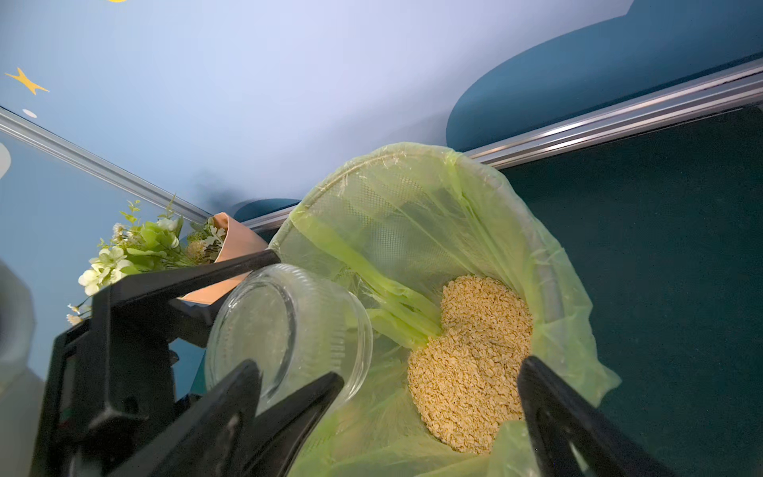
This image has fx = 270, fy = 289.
What is the fingertip distance to the oatmeal seen at column 470, row 363? approx. 30.7 cm
Left or right: where is the green liner seen at column 412, row 207 relative to the jaws? right
The green liner seen at column 412, row 207 — how far ahead of the fingertips along the approach axis? approx. 19.8 cm
